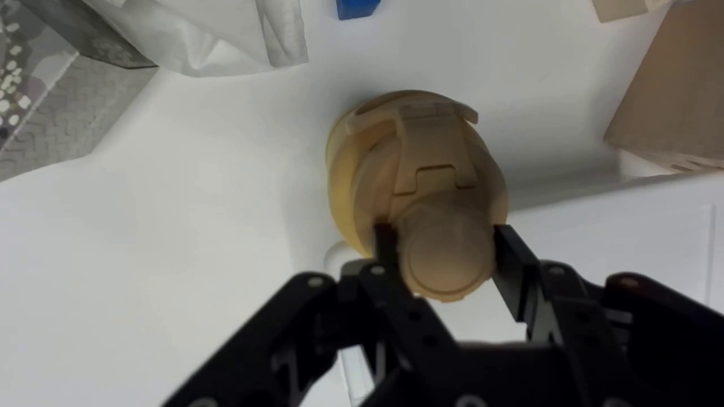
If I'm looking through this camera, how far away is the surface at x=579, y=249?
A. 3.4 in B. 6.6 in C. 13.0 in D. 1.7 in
C
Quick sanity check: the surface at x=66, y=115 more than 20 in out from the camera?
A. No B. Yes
A
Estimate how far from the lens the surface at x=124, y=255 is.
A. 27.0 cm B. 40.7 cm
B
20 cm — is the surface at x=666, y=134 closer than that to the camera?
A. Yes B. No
B
